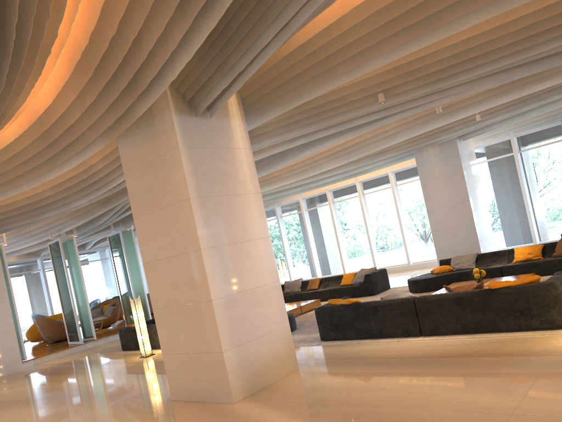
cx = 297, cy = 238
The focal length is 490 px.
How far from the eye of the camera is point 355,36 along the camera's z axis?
17.5 ft

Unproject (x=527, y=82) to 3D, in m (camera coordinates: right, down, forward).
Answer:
(4.17, -2.84, 8.84)

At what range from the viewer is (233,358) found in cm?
588

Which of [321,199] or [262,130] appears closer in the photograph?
[262,130]

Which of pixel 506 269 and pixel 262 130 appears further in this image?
pixel 506 269

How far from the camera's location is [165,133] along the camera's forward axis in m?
5.94

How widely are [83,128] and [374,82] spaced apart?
4060mm

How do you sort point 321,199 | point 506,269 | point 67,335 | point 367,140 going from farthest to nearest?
point 321,199 > point 67,335 > point 367,140 > point 506,269

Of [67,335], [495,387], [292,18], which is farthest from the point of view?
[67,335]

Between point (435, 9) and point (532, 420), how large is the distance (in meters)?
3.87

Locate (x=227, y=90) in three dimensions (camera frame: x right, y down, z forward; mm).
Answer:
(-808, -1707, 5592)

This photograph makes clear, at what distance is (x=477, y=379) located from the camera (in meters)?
4.83

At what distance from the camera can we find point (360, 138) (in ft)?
37.3

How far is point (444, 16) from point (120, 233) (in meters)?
13.3

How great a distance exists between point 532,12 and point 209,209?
4671 mm

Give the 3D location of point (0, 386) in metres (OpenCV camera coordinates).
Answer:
(-6.72, 3.32, 11.00)

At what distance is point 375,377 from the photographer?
18.4 feet

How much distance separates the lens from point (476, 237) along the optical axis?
12933 millimetres

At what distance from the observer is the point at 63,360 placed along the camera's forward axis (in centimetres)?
1299

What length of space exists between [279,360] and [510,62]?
5.25m

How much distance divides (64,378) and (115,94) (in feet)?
23.7

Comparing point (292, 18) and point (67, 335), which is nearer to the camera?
point (292, 18)

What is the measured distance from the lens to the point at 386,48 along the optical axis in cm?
542
